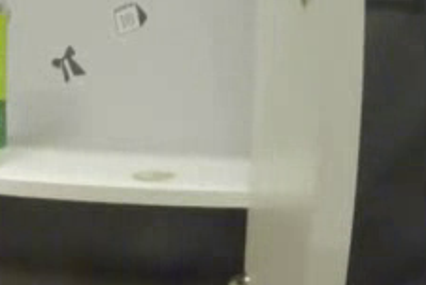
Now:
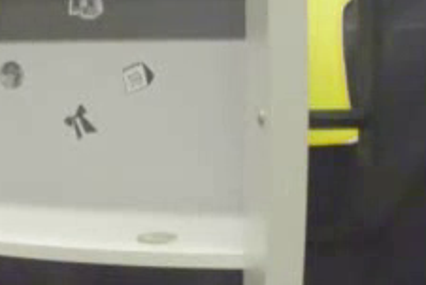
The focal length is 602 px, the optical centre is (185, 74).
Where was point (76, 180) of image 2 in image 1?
[63, 120]
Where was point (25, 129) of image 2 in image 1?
[10, 69]
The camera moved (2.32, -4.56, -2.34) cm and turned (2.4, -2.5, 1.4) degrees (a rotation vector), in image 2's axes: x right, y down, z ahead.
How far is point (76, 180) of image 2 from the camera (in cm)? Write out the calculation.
Match in image 1: (63, 120)
Lens distortion: too large to triangulate
Depth ≈ 72.6 cm
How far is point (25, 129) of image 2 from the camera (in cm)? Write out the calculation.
Match in image 1: (10, 69)
Lens distortion: too large to triangulate
Depth ≈ 73.4 cm
